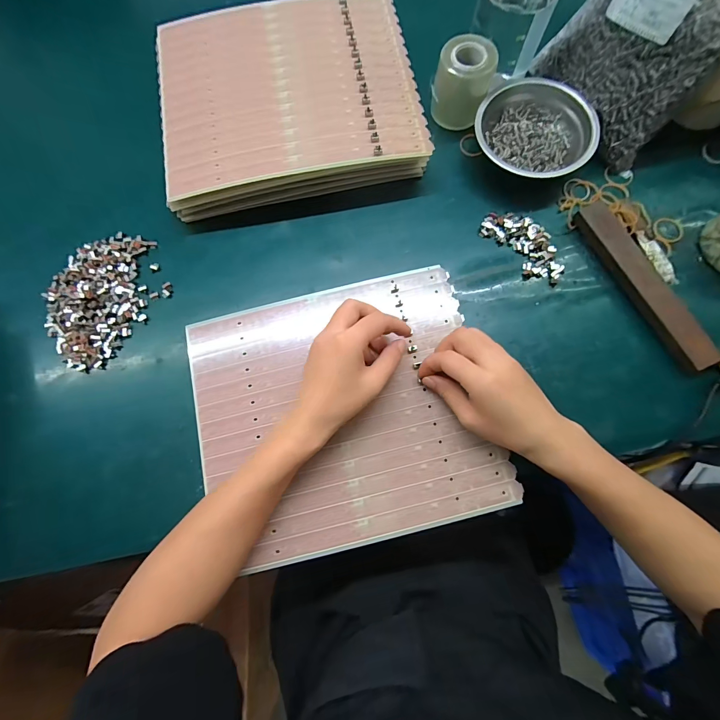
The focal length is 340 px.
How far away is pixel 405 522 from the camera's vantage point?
12.15 inches

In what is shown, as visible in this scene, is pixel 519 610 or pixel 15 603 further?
pixel 15 603

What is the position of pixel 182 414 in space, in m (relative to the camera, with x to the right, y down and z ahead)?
(-0.180, 0.055, 0.348)

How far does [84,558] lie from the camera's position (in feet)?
1.027

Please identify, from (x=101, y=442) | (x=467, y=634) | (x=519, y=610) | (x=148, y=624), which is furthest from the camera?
(x=519, y=610)

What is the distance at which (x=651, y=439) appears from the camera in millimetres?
325

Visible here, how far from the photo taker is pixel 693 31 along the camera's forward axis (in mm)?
312

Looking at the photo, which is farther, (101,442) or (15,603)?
(15,603)

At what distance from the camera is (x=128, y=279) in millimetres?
384

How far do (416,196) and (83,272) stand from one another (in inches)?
15.20

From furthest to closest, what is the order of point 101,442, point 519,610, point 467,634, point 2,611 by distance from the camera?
point 2,611 > point 519,610 > point 101,442 > point 467,634

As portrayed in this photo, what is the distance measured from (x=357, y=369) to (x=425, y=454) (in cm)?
11.3

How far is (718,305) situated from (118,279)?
641 millimetres

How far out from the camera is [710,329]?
0.354 m

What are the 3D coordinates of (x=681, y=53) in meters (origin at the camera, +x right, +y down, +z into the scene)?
(0.303, -0.289, 0.323)

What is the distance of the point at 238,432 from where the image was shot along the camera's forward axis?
333 mm

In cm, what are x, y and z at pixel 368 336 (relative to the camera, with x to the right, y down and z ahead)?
(0.7, -1.9, 28.5)

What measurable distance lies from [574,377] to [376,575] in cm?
30.2

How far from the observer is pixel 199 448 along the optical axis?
339mm

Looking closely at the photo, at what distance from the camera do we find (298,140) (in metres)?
0.362

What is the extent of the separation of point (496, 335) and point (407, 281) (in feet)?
0.354

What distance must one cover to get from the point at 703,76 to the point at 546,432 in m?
0.383

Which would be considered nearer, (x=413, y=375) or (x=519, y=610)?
(x=413, y=375)
